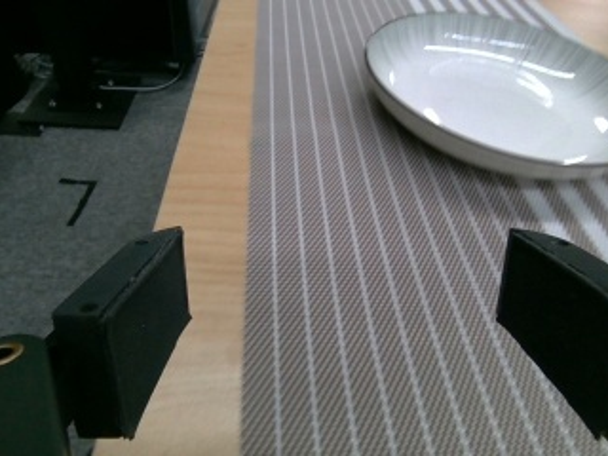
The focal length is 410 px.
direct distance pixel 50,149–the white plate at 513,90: 1.276 meters
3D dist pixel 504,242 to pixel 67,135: 1.353 meters
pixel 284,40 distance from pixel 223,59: 0.056 meters
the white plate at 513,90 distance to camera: 0.302 meters
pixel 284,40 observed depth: 0.326 meters
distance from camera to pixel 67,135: 1.244 meters
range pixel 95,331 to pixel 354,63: 0.293 meters
